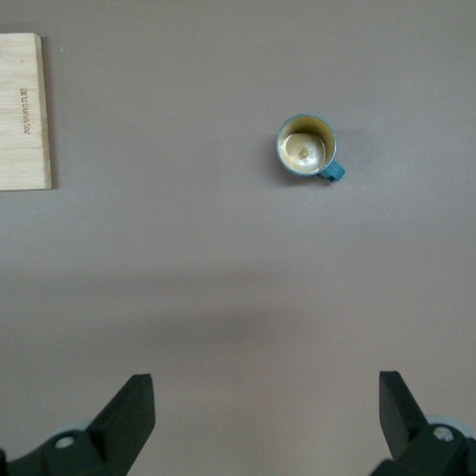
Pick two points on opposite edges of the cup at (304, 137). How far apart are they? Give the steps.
True size ≈ 9.7 cm
Opposite edges: (298, 115), (314, 175)
Size in pixels = sqrt((314 - 298)^2 + (175 - 115)^2) = 62 px
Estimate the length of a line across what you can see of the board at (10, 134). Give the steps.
True size ≈ 23.9 cm
Opposite edges: (7, 33), (12, 189)
Size in pixels = sqrt((12 - 7)^2 + (189 - 33)^2) = 156 px
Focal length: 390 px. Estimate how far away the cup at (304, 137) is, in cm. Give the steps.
Distance from the camera = focal length * true size / size in pixels = 390 * 9.7 / 62 = 61.0 cm
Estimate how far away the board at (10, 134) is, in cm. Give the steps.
Distance from the camera = focal length * true size / size in pixels = 390 * 23.9 / 156 = 59.8 cm
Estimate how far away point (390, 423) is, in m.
0.14
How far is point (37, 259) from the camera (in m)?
0.62
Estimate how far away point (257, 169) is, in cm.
61.2
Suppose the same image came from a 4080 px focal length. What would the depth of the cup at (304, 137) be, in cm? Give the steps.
Distance from the camera = focal length * true size / size in pixels = 4080 * 9.7 / 62 = 638.3 cm
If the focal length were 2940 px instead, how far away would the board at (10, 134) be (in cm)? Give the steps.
Distance from the camera = focal length * true size / size in pixels = 2940 * 23.9 / 156 = 450.4 cm
